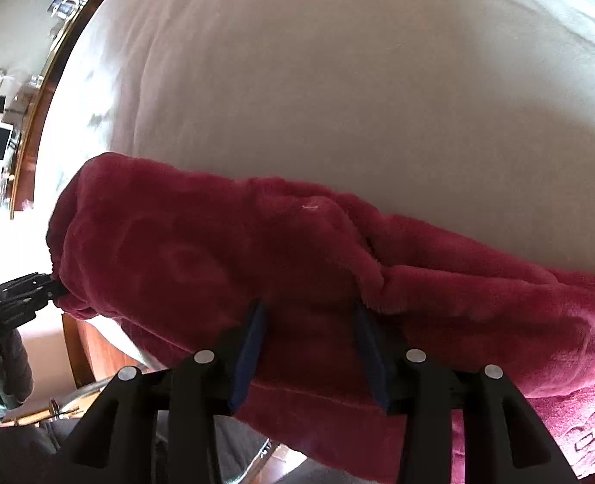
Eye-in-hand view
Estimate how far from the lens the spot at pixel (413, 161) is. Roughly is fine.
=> It's roughly 14 cm from the lens.
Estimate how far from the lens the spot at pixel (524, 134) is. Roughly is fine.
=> It's roughly 11 cm from the lens.
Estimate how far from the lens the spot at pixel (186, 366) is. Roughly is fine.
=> It's roughly 7 cm from the lens.
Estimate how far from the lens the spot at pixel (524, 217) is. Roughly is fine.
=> It's roughly 11 cm from the lens.
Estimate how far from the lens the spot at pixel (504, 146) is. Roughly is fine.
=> It's roughly 12 cm from the lens.
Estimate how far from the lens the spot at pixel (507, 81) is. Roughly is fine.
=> It's roughly 11 cm from the lens.
